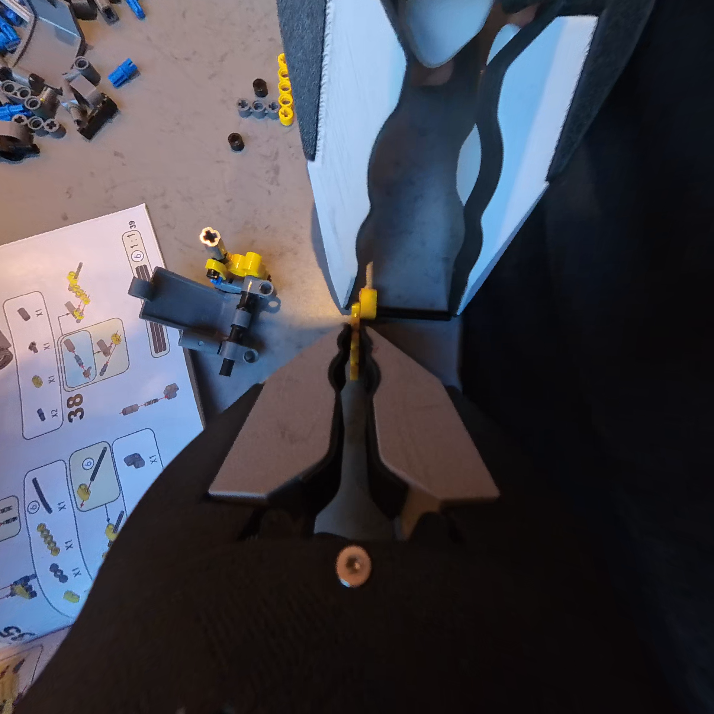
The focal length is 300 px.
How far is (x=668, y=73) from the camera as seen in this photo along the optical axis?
99 millimetres

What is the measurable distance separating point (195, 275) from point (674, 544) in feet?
0.668

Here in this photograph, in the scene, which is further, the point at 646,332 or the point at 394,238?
the point at 394,238

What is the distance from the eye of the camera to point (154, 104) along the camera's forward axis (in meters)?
0.162

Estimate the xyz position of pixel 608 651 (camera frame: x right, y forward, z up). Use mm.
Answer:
(37, 44, -43)

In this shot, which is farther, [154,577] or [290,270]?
[290,270]

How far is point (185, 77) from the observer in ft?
0.540

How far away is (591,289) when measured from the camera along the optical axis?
4.68 inches

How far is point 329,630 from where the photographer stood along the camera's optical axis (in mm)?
43

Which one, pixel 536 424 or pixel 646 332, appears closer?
pixel 646 332

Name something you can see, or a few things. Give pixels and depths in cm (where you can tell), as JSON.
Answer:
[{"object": "open instruction booklet", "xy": [77, 347], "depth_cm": 14.5}, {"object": "thin yellow beam", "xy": [353, 359]}, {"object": "black axle", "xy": [417, 314], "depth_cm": 15.4}, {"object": "tan pin", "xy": [369, 272], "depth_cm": 15.9}, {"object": "yellow connector", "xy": [367, 303], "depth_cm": 14.6}]

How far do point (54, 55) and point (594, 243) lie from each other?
11.09 inches

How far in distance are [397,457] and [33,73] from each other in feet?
0.856

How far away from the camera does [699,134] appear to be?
91 mm

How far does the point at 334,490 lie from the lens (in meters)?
0.077

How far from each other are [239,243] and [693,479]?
7.49 inches

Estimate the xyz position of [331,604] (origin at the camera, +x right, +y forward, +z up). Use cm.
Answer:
(-0.4, 4.5, -3.8)

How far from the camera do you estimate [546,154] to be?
0.102 m
